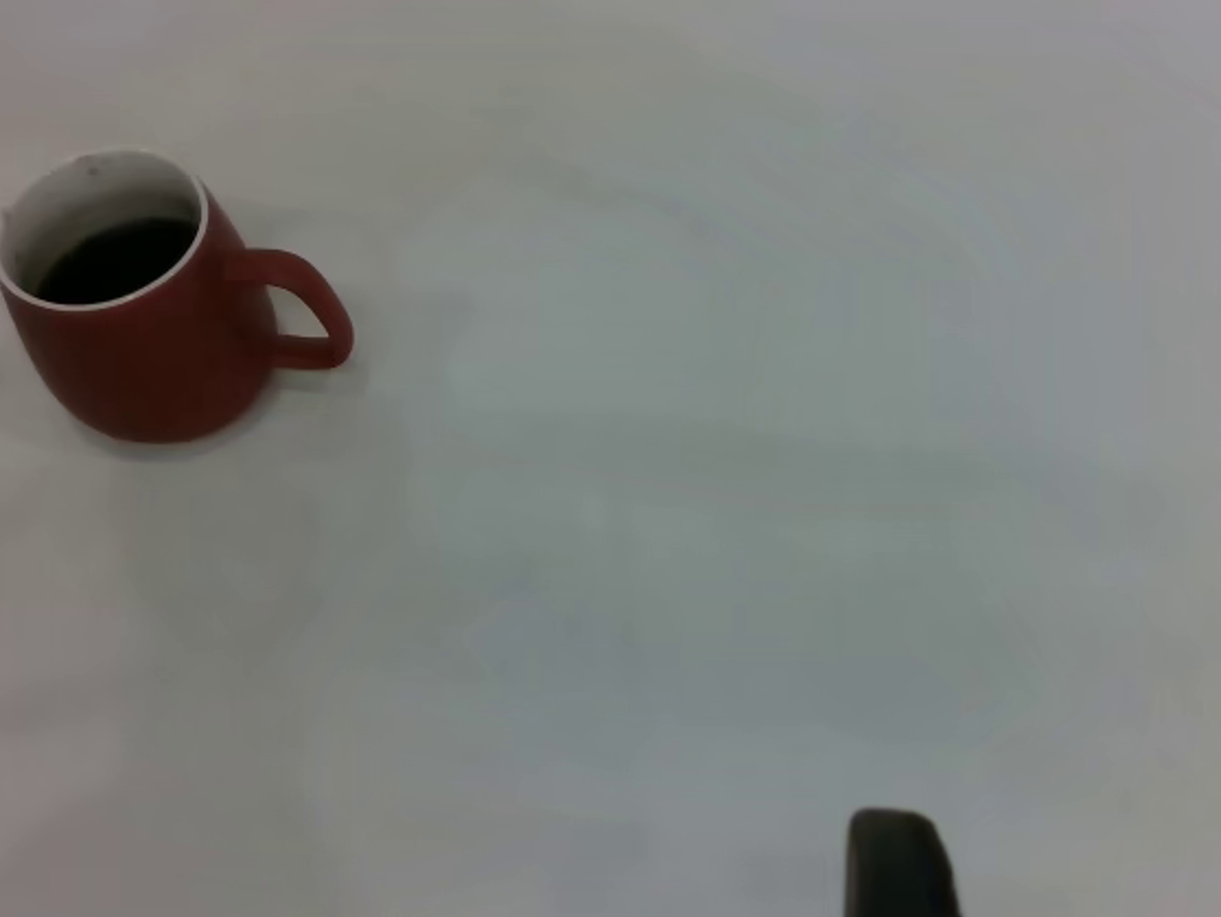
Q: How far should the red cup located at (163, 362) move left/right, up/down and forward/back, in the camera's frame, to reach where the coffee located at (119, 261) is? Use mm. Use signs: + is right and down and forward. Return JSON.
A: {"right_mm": -32, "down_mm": -46, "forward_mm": 37}
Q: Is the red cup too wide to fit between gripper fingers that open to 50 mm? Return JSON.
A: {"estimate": true}
